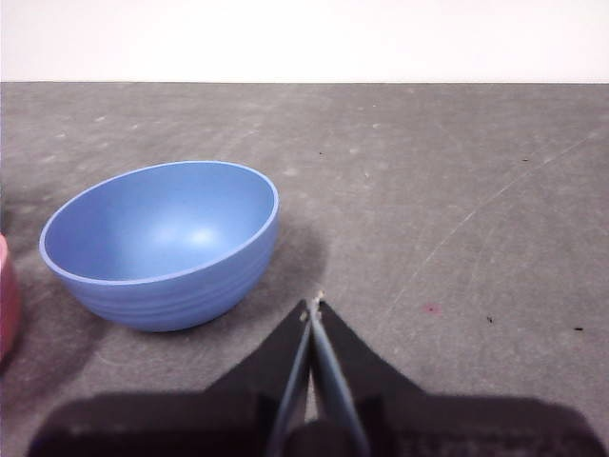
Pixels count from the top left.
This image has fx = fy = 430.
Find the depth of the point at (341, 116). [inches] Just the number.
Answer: 24.2
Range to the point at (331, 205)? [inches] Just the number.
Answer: 16.4
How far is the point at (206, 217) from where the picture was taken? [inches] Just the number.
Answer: 14.0
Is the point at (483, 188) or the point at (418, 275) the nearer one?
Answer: point at (418, 275)
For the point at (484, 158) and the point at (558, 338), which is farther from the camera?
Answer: point at (484, 158)
